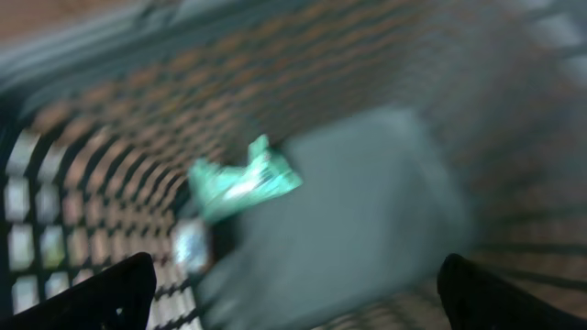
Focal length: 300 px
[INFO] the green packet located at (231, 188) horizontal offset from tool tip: 3.2 inches to the left
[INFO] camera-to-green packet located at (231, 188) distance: 14.9 inches
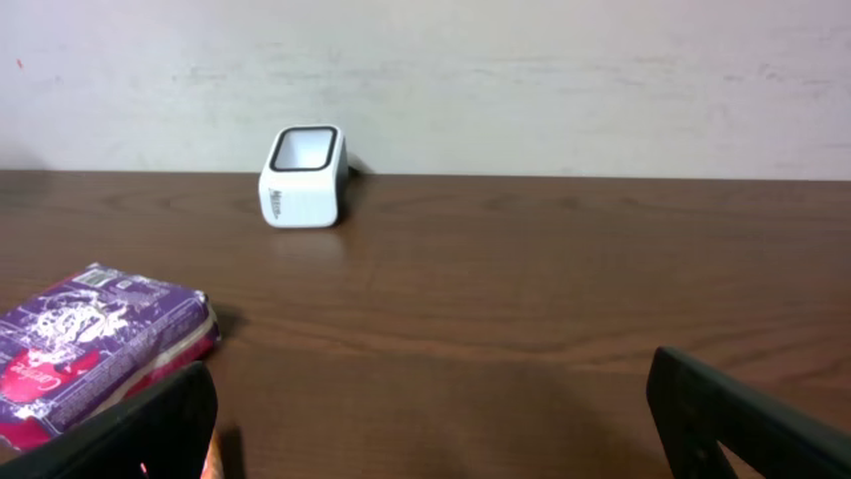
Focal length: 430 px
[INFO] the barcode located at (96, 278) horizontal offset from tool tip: 10.0 inches to the left
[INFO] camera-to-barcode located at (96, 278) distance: 13.1 inches
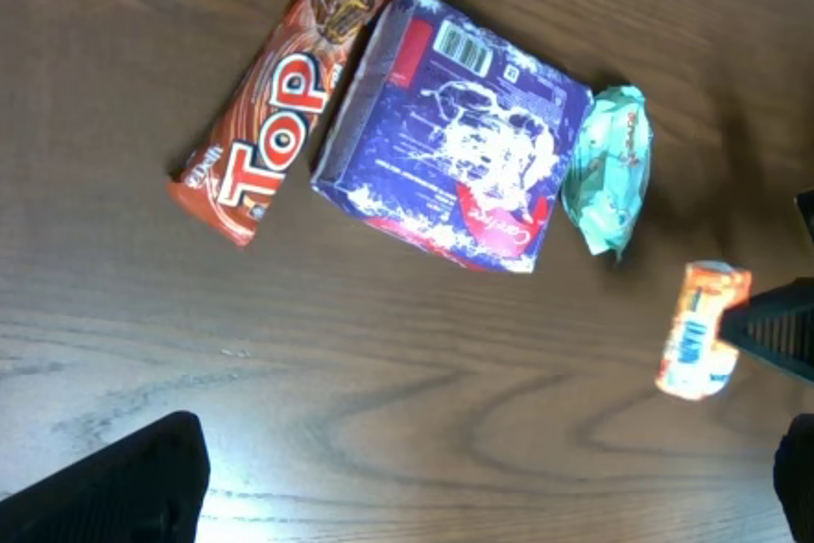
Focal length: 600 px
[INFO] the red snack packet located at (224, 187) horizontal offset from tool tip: 5.3 inches to the left
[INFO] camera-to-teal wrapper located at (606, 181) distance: 15.1 inches
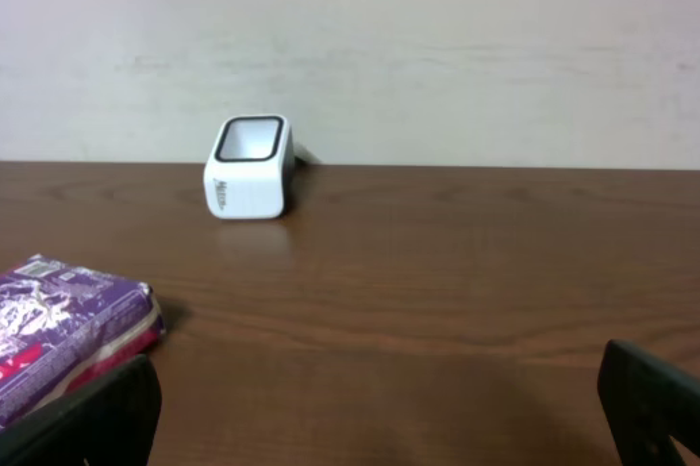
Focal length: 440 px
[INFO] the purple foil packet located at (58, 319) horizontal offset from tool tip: 7.9 inches to the left
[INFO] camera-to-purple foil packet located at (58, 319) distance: 11.0 inches
